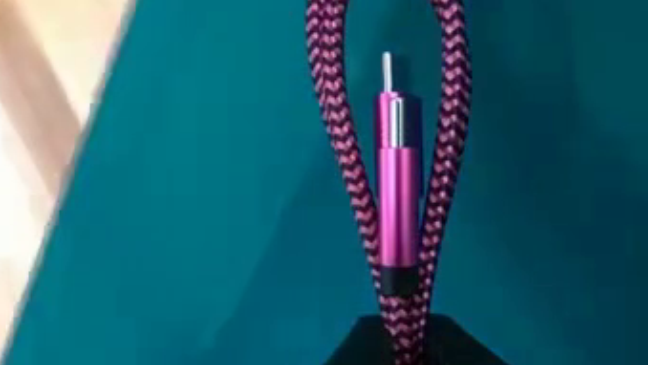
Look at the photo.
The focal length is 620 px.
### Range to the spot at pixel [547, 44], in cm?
13.5 centimeters or so.

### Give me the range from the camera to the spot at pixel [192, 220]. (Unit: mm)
About 146 millimeters from the camera.

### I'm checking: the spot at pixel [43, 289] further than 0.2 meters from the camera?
no

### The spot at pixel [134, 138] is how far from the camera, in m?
0.116 meters or so.

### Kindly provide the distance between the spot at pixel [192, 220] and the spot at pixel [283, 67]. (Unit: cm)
4.1 centimeters or so.

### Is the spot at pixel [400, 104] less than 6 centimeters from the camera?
no

